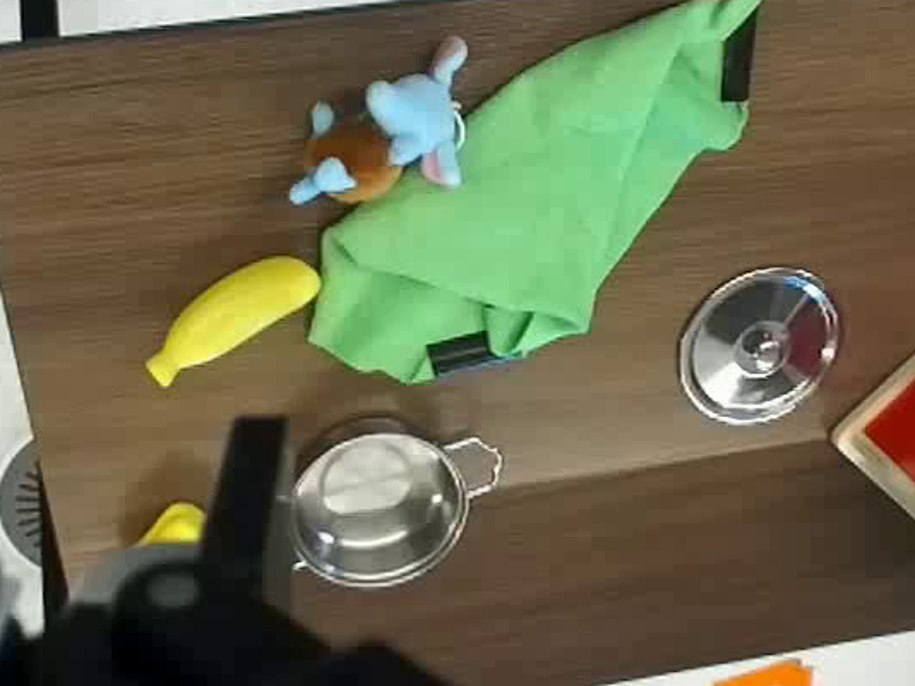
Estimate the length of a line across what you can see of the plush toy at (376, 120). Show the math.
Actual size ~ 7.5 cm
Endpoints: (310, 120), (461, 120)
Size in pixels = 461 - 310 = 151 px
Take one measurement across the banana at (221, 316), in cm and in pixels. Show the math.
Actual size ~ 9.9 cm
Endpoints: (145, 363), (307, 264)
Size in pixels = sqrt((307 - 145)**2 + (363 - 264)**2) = 190 px
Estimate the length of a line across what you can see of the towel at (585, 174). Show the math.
Actual size ~ 24.7 cm
Endpoints: (350, 365), (722, 64)
Size in pixels = sqrt((722 - 350)**2 + (365 - 64)**2) = 479 px
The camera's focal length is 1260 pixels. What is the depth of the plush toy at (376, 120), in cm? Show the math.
Depth = focal length * actual size / size in pixels = 1260 * 7.5 / 151 = 62.6 cm
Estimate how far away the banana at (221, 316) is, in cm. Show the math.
Depth = focal length * actual size / size in pixels = 1260 * 9.9 / 190 = 65.7 cm
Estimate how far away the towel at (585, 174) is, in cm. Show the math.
Depth = focal length * actual size / size in pixels = 1260 * 24.7 / 479 = 65.0 cm
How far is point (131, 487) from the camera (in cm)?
70.0
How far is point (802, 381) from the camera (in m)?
0.740
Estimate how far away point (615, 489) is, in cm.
75.7
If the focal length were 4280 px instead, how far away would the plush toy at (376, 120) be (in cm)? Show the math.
Depth = focal length * actual size / size in pixels = 4280 * 7.5 / 151 = 212.6 cm
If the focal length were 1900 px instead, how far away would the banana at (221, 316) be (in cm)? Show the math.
Depth = focal length * actual size / size in pixels = 1900 * 9.9 / 190 = 99.0 cm
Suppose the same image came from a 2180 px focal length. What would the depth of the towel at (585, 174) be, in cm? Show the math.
Depth = focal length * actual size / size in pixels = 2180 * 24.7 / 479 = 112.4 cm
